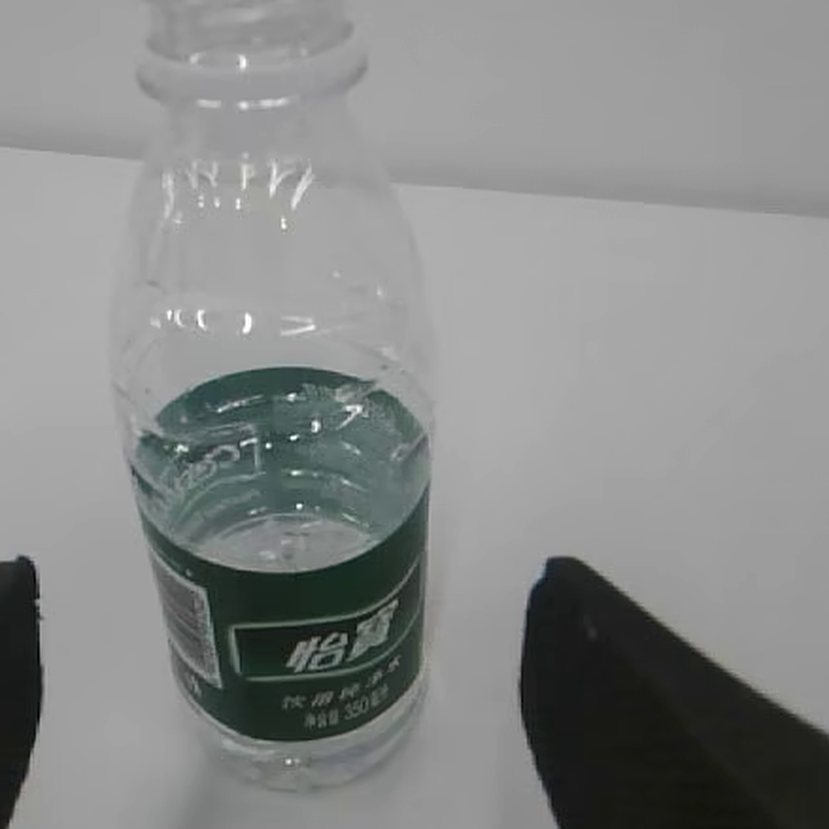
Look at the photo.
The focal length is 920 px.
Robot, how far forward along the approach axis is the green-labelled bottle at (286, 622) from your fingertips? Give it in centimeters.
4.0 centimeters.
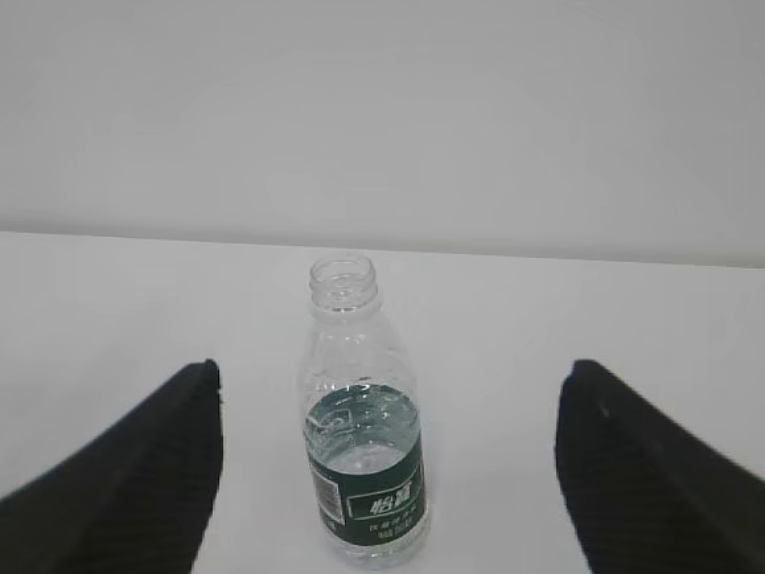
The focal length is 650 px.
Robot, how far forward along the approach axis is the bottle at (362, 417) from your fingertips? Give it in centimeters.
14.0 centimeters.
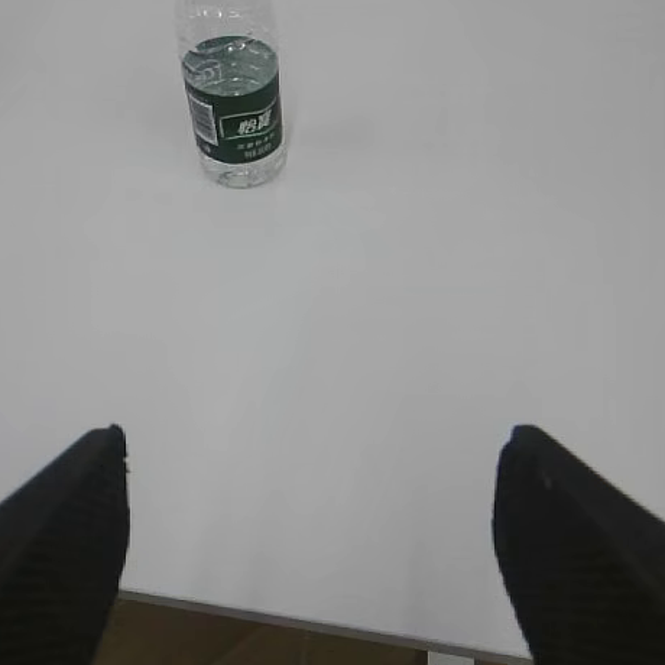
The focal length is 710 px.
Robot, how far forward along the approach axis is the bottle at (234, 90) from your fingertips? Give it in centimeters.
33.6 centimeters.
